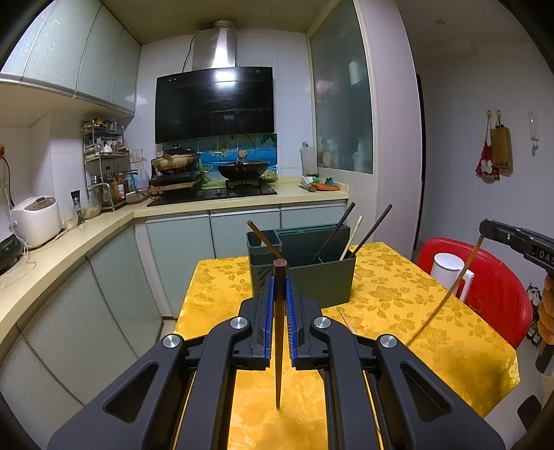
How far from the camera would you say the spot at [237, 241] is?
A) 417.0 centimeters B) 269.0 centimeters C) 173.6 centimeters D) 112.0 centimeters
D
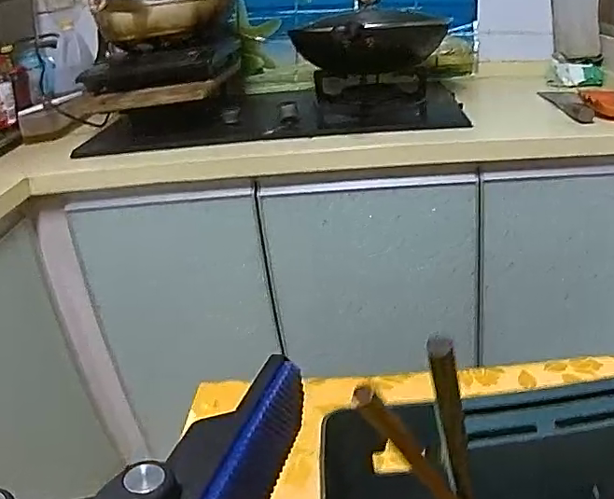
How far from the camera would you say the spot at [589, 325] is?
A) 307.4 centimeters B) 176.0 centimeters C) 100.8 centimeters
C
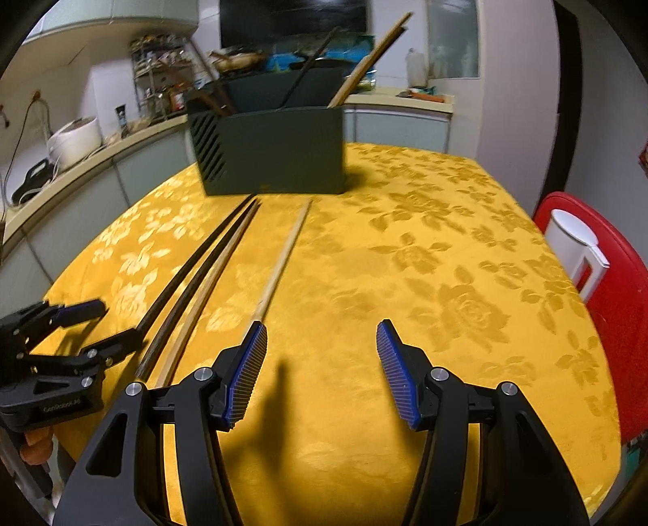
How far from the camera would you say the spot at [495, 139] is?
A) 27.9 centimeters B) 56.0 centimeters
B
